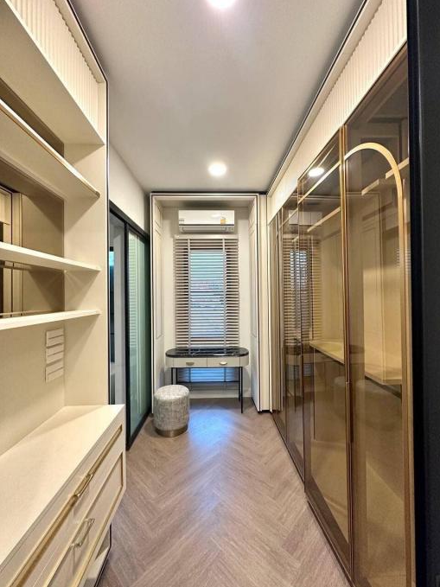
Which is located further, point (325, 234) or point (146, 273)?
point (146, 273)

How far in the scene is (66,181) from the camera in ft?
4.58

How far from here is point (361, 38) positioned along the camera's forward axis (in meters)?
1.23

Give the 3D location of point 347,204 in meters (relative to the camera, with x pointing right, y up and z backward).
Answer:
(0.65, 0.45, -1.44)

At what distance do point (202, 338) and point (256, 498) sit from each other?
7.02 ft

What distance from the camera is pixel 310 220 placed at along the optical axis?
1.93m

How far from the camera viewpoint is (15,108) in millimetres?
1254

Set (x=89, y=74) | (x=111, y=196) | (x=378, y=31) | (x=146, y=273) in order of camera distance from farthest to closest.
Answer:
(x=146, y=273)
(x=111, y=196)
(x=89, y=74)
(x=378, y=31)

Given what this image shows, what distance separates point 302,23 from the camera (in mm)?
1289

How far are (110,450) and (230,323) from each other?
2714 millimetres

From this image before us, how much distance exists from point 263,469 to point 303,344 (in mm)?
1180

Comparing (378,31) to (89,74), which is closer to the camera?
(378,31)

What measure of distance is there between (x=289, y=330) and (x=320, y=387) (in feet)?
2.60

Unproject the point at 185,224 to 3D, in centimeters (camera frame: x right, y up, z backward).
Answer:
(-46, 92, -376)

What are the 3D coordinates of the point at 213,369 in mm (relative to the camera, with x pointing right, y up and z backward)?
(-84, -1071, -3986)

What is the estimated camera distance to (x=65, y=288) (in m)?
1.60

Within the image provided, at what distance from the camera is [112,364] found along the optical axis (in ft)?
8.00

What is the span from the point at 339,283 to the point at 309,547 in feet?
5.09

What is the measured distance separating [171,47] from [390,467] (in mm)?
2138

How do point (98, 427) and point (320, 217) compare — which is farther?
point (320, 217)

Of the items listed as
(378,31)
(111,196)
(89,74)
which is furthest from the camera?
(111,196)

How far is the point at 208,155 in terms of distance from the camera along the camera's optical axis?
2512 millimetres

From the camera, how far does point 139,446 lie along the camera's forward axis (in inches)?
109
